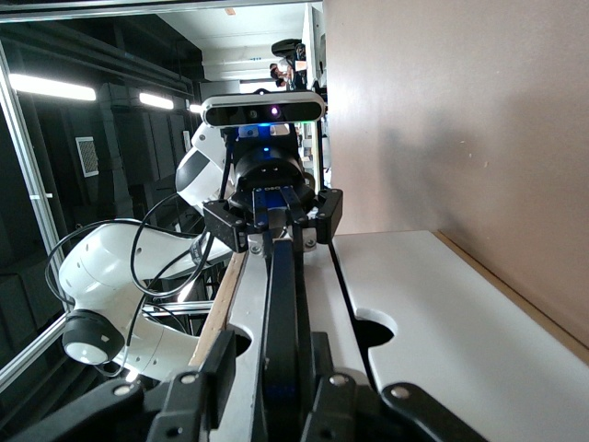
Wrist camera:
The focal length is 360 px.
the bar at (281, 295) distance from lens:
7 in
camera-to-spot at pixel (264, 203) distance:
12 in
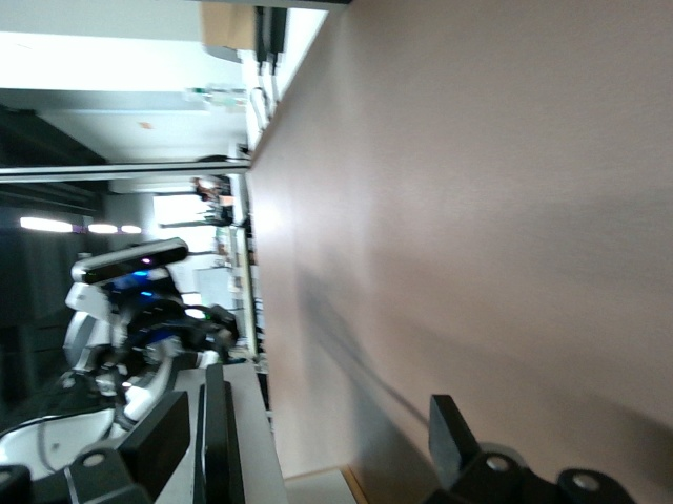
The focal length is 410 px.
the handle at (216, 441) distance from lens:
9 in
camera-to-spot at pixel (576, 438) distance:
6 in
